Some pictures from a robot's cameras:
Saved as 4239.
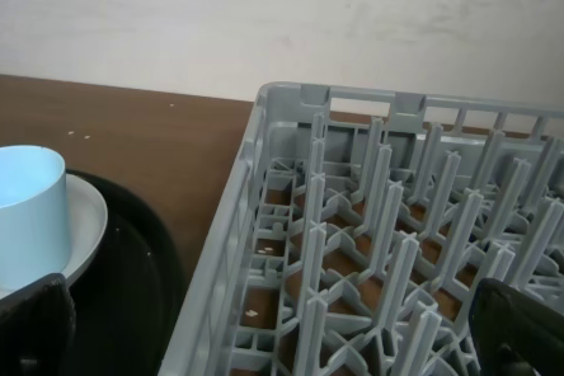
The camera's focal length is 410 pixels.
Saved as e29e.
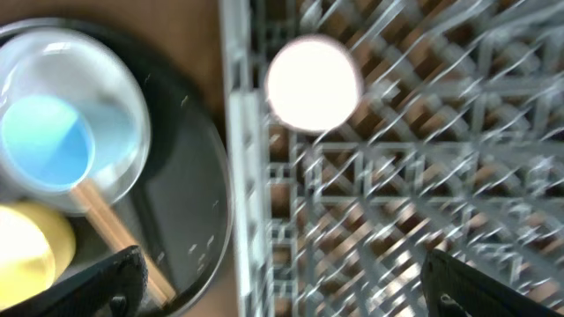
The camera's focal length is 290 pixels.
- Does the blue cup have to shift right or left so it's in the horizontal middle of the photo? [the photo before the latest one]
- Right.
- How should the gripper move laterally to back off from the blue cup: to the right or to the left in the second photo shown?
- Right.
